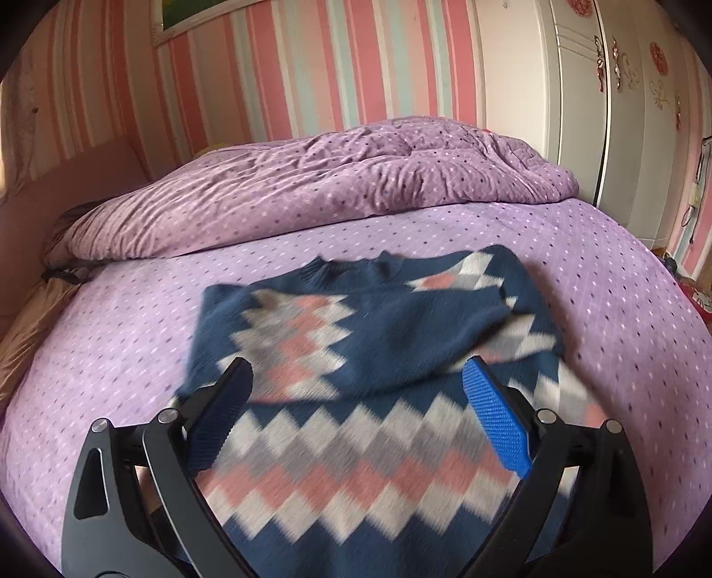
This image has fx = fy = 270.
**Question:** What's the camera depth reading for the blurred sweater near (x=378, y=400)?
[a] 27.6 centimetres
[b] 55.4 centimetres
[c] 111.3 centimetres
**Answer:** a

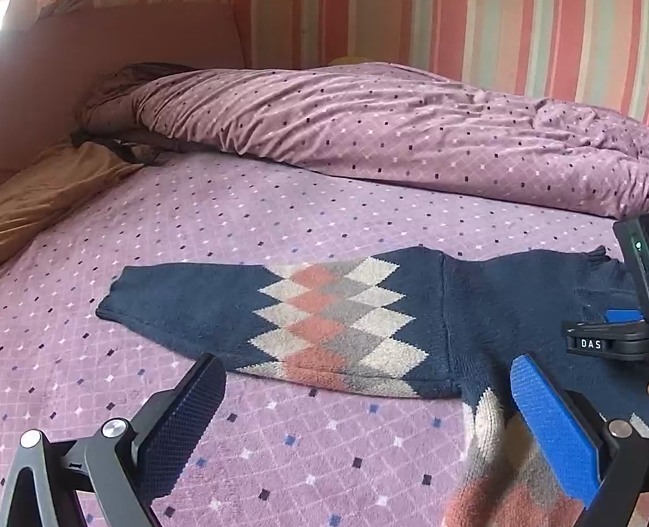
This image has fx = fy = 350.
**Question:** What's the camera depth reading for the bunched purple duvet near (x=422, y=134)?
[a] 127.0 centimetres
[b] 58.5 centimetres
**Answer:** b

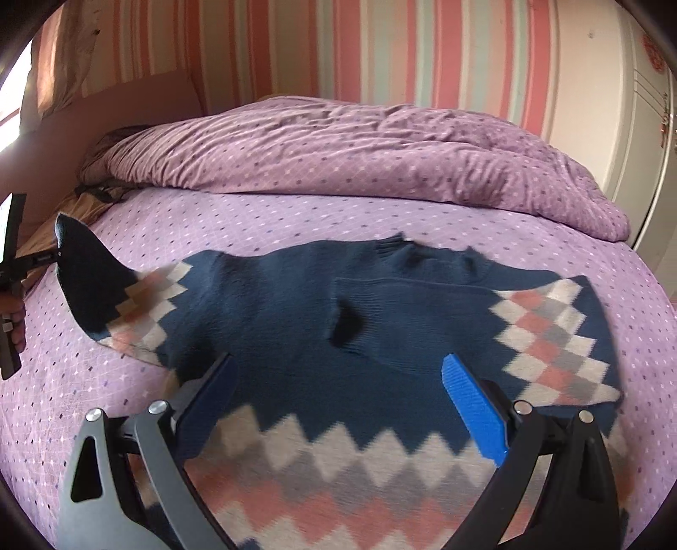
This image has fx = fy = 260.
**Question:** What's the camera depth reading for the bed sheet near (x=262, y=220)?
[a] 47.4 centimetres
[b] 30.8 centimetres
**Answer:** a

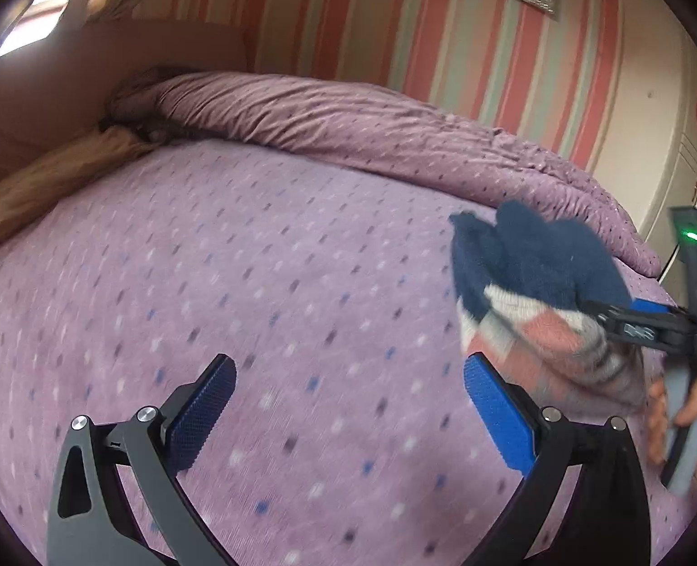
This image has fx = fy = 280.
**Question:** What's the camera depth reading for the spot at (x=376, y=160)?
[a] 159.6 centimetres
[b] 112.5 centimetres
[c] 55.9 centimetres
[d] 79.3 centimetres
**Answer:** c

